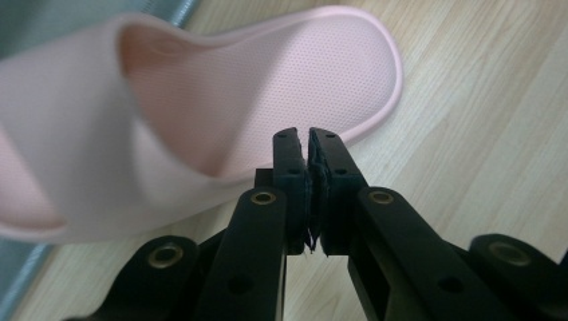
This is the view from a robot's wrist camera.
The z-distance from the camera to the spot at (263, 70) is 18.7 cm.
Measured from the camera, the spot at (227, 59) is 18.4 cm away.
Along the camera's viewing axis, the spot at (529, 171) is 20.4 cm out.
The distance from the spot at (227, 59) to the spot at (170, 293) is 16.0 cm.
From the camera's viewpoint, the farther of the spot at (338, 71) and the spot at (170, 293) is the spot at (338, 71).
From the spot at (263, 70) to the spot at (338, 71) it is 4.9 cm.
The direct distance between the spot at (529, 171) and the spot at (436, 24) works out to 12.3 cm.
